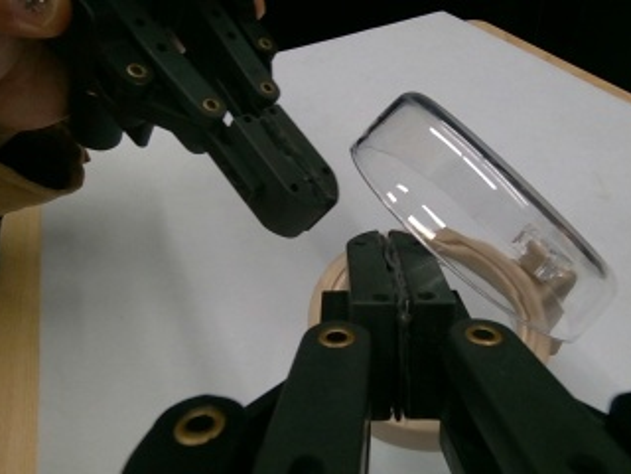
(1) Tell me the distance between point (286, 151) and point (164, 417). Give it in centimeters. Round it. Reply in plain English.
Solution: Around 11 cm, point to point.
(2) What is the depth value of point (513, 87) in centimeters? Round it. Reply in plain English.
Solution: Somewhere near 41 cm.
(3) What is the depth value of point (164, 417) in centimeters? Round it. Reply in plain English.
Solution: Around 6 cm.
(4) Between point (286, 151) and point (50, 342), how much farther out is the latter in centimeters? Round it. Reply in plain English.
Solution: By about 11 cm.
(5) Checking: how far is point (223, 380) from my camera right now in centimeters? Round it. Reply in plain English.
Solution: Roughly 23 cm.
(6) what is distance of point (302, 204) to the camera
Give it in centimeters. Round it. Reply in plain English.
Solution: Approximately 14 cm.
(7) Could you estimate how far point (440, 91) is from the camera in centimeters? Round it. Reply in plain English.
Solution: 42 cm.
